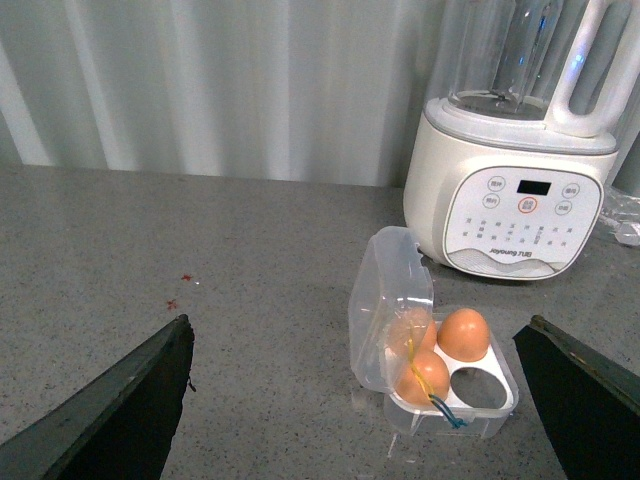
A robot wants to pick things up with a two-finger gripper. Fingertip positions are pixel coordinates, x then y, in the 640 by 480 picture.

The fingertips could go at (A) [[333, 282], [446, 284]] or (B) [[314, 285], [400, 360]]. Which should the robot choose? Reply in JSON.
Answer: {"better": "A", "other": "slips"}

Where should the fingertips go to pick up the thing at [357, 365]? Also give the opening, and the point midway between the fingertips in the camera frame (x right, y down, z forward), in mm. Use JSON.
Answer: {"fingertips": [[349, 262], [442, 325]], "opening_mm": 87, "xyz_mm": [51, 32, 284]}

